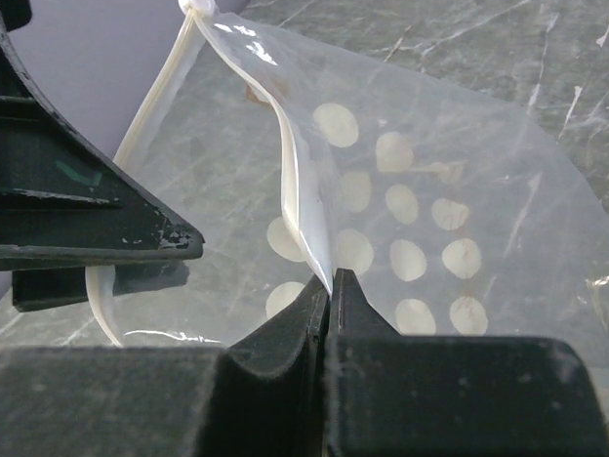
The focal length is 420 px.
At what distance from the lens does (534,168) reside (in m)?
0.381

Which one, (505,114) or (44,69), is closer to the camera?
(505,114)

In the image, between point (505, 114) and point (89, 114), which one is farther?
point (89, 114)

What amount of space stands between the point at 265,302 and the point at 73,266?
261mm

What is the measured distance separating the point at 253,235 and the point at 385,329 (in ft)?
1.267

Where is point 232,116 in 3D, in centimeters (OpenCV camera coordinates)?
(-9.2, -14.6, 56.5)

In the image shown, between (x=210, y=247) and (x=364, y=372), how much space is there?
0.461 m

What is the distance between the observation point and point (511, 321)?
33.4 cm

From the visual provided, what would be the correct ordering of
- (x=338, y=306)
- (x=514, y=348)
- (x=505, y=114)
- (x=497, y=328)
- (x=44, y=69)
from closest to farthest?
1. (x=514, y=348)
2. (x=338, y=306)
3. (x=497, y=328)
4. (x=505, y=114)
5. (x=44, y=69)

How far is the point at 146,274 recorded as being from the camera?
23.4 cm

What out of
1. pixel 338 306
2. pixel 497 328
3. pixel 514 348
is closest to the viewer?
pixel 514 348

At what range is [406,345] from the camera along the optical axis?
0.033 meters

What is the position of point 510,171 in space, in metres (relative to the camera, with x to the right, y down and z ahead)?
(0.197, -0.055, 0.384)

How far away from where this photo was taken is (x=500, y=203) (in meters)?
0.375

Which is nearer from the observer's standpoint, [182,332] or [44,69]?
[182,332]

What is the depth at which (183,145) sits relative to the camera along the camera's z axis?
57.1 cm

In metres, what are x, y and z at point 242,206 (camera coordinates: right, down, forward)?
(-0.068, -0.025, 0.490)

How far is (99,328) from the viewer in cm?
48.4

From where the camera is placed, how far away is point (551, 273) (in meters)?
0.340

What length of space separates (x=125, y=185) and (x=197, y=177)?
0.356 meters

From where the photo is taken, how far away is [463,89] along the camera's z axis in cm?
45.1

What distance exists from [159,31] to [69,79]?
14.0 cm

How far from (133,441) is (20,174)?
173mm
